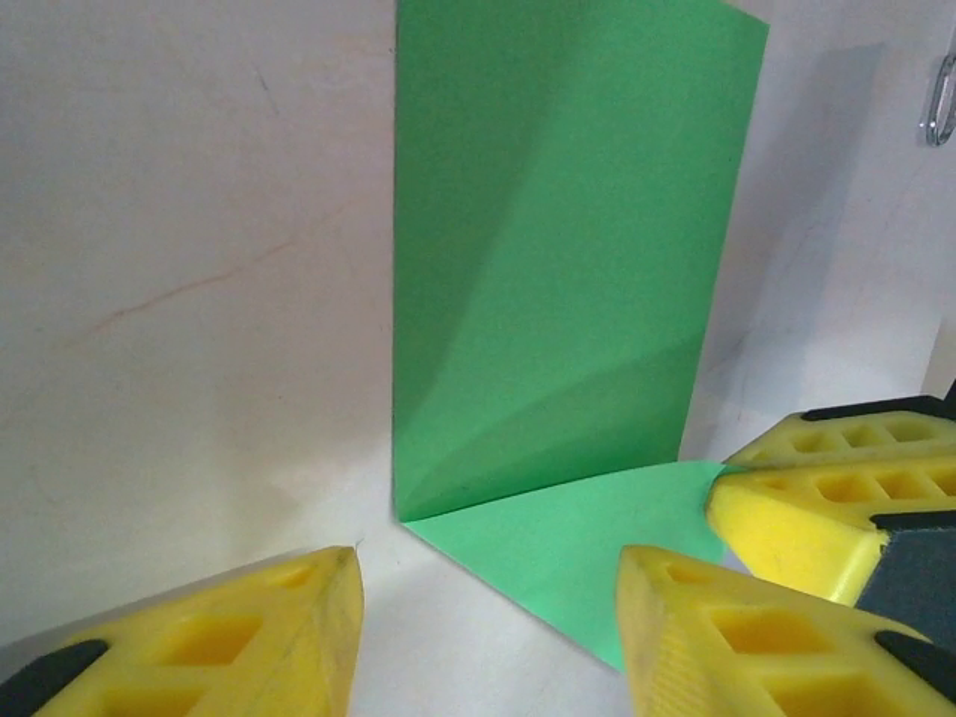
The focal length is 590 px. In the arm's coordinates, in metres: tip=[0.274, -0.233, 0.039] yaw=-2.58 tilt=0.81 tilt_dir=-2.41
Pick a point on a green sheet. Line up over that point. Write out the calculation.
Green sheet: pixel (569, 133)
Spot straight below the gripper: (398, 519)
Error right in the picture ≈ 0.045 m
Error up in the picture ≈ 0.067 m
Picture right, in the arm's axes = (cos(yaw), sin(yaw)) = (cos(-2.58), sin(-2.58)) = (-0.846, -0.533)
Picture up, in the arm's axes = (-sin(yaw), cos(yaw)) = (0.533, -0.846)
Move = error right × picture right + error up × picture up = 0.045 × (-0.846, -0.533) + 0.067 × (0.533, -0.846) = (-0.002, -0.081) m
New position = tip + move = (0.274, -0.233) + (-0.002, -0.081) = (0.272, -0.314) m
Distance to move = √((-0.002)² + (-0.081)²) = 0.081 m
Lined up before moving (within 0.02 m)? 0.081 ≥ 0.02, so no
